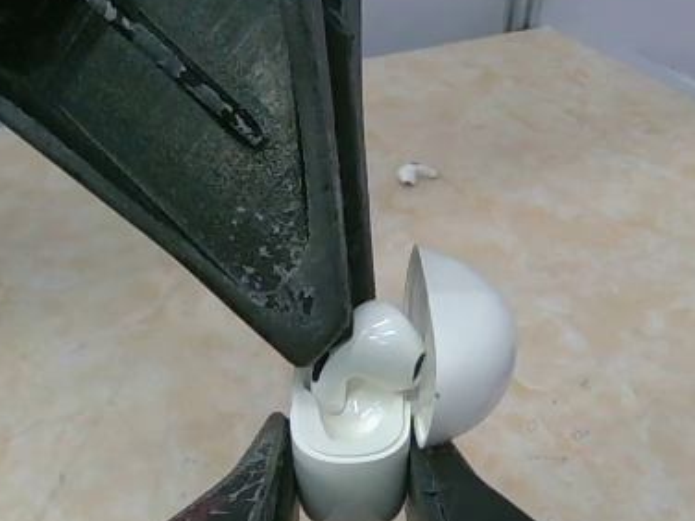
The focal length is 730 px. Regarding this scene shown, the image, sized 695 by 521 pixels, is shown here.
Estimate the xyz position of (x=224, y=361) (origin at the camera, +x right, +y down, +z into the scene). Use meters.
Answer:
(-0.069, 0.057, 0.408)

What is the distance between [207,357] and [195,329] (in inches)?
1.03

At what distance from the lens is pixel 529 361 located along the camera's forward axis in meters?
0.41

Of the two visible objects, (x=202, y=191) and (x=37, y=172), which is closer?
(x=202, y=191)

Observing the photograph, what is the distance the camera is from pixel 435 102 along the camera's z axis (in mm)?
693

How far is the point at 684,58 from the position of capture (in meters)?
0.74

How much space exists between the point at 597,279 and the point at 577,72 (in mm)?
361

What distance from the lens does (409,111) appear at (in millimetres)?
674

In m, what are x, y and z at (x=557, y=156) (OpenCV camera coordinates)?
(0.176, -0.087, 0.610)

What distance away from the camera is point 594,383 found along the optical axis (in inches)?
15.46

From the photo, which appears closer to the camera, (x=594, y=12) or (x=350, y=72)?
(x=350, y=72)

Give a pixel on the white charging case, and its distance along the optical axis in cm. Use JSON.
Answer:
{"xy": [344, 438], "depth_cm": 11.5}

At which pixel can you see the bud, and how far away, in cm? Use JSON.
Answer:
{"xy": [381, 350], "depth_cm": 11.9}

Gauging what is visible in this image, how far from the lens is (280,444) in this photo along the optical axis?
0.12 m

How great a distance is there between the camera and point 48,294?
1.507 feet

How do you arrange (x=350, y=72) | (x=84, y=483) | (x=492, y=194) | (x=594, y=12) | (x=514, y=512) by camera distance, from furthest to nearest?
(x=594, y=12)
(x=492, y=194)
(x=84, y=483)
(x=350, y=72)
(x=514, y=512)

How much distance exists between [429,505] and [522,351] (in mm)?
332

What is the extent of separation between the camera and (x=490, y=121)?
0.66m

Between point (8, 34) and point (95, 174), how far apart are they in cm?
2.4
